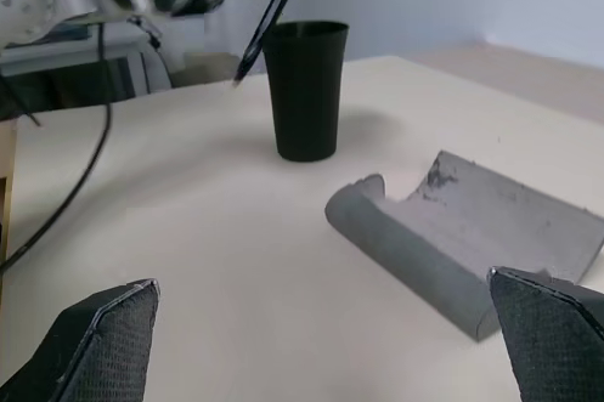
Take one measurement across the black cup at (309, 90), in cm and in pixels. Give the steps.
True size: about 6.4 cm
Edges: (270, 87), (340, 94)
Size in pixels = sqrt((340 - 270)^2 + (94 - 87)^2) = 70 px
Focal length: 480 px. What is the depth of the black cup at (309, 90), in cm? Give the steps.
Depth = focal length * true size / size in pixels = 480 * 6.4 / 70 = 43.9 cm
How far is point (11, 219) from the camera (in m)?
0.41
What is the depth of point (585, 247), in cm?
28.8
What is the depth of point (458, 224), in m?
0.36
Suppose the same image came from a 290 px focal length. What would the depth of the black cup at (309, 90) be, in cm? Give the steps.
Depth = focal length * true size / size in pixels = 290 * 6.4 / 70 = 26.5 cm
